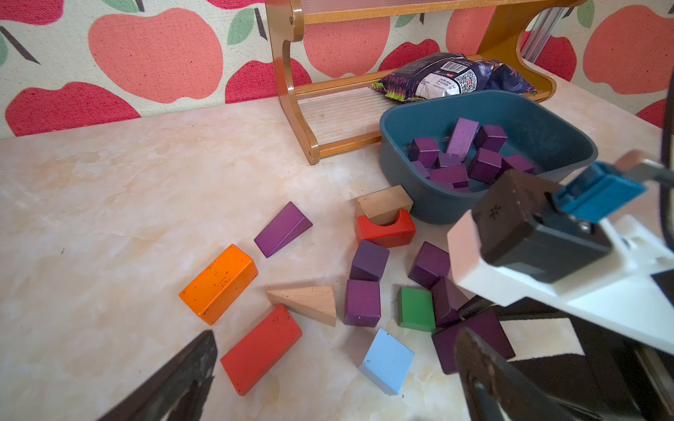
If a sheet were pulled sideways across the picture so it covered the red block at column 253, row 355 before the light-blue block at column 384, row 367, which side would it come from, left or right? Left
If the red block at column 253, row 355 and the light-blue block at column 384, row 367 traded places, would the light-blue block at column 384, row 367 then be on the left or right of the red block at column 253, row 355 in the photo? Left
